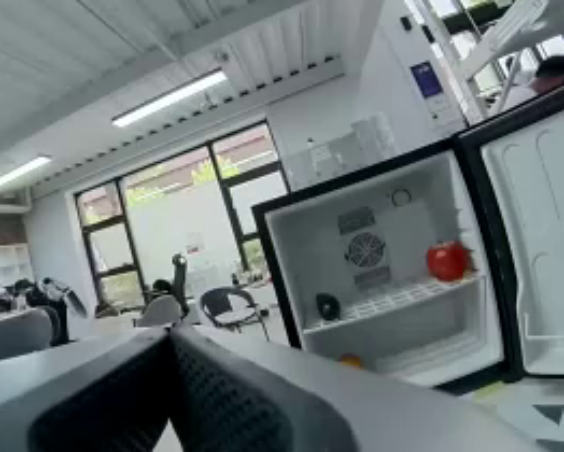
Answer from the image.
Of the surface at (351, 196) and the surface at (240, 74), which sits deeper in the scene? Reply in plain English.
The surface at (240, 74), by depth.
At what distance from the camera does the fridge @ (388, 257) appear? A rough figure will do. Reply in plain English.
Close to 83 cm.
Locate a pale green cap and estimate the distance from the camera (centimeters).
I can't find the pale green cap in this picture.
